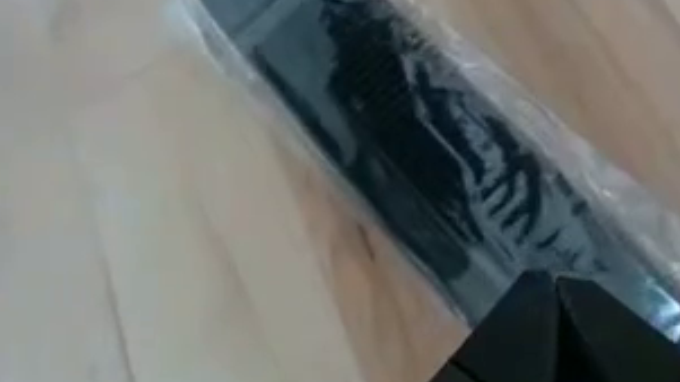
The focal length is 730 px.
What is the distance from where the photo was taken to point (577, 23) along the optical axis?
0.13 m

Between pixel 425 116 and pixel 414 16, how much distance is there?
2.2 cm

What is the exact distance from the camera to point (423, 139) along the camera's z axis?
135 mm

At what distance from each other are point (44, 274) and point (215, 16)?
66 millimetres

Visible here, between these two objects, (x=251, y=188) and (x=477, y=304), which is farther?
(x=251, y=188)

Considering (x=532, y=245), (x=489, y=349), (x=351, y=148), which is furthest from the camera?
(x=351, y=148)

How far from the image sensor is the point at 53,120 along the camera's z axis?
0.599 ft

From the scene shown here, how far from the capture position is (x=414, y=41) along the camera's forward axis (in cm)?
14.3

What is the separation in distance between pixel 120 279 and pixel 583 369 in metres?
0.11

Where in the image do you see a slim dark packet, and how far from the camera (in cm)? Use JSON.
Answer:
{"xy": [437, 154], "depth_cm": 13.3}

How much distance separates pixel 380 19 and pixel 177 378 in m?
0.08

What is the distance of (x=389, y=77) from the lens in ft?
0.47

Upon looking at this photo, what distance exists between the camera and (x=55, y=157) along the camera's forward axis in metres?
0.18

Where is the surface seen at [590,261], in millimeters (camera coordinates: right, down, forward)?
(41, 11, 115)

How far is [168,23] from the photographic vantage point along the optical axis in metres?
0.17

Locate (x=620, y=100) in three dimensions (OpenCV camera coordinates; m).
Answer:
(0.048, -0.016, 0.120)

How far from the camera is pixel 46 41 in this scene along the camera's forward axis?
0.629 feet

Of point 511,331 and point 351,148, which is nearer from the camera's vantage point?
point 511,331
